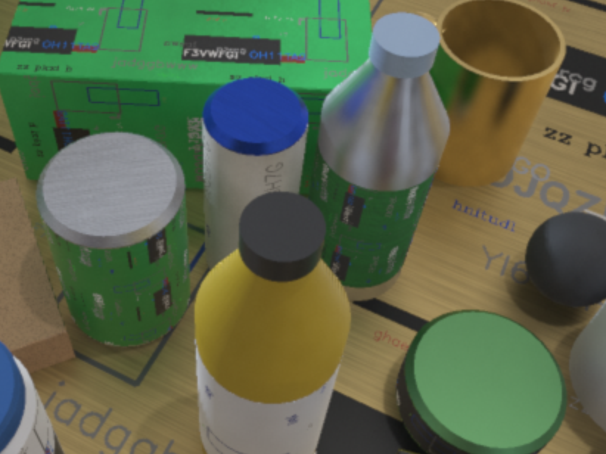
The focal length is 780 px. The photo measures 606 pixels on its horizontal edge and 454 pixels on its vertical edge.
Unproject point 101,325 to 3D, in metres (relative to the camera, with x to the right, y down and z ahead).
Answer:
(-0.112, 0.054, 0.426)

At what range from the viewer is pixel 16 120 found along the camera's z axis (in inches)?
18.36

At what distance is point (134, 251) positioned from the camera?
37.1cm

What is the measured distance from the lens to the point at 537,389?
42.1 centimetres

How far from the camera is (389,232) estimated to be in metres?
0.43

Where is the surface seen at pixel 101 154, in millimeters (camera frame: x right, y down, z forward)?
(-103, -37, 391)

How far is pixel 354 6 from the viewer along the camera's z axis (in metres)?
0.49

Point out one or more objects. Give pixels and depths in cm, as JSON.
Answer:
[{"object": "ball", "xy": [577, 258], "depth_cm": 45.3}]

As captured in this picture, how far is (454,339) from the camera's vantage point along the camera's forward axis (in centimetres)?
43.3

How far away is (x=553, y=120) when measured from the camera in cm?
58.8

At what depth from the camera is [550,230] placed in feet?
1.53
